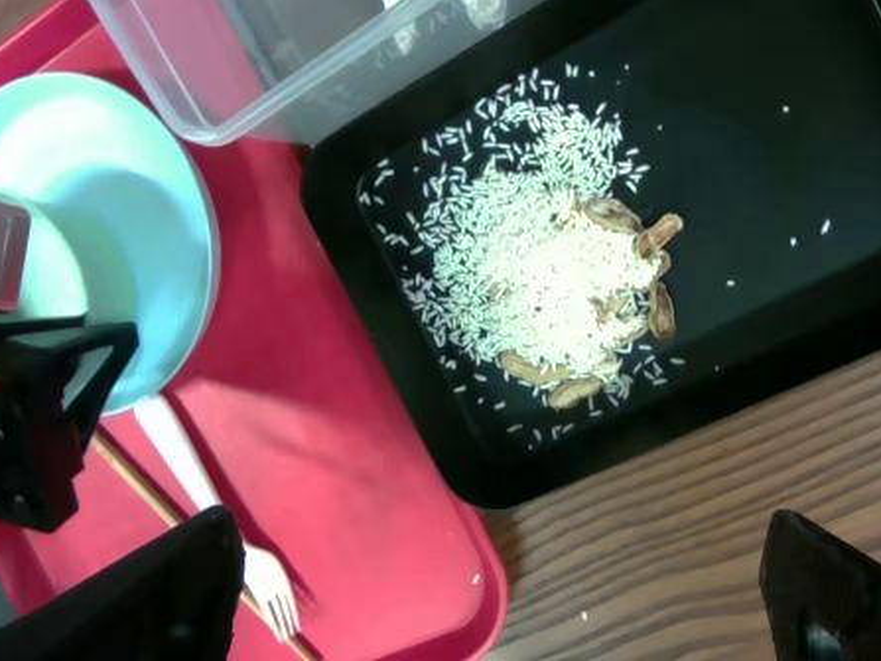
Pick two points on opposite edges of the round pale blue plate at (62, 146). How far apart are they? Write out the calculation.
Physical size ≈ 17.6 cm
Edge pixels: (5, 87), (185, 358)
Size in the image = sqrt((185 - 5)^2 + (358 - 87)^2) = 325 px
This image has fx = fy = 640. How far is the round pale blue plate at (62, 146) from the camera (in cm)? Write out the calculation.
Depth = focal length * physical size / size in the image = 640 * 17.6 / 325 = 34.7 cm
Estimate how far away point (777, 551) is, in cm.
9.0
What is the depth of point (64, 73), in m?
0.33
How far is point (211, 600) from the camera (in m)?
0.09
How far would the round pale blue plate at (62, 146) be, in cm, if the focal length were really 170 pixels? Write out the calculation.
Depth = focal length * physical size / size in the image = 170 * 17.6 / 325 = 9.2 cm
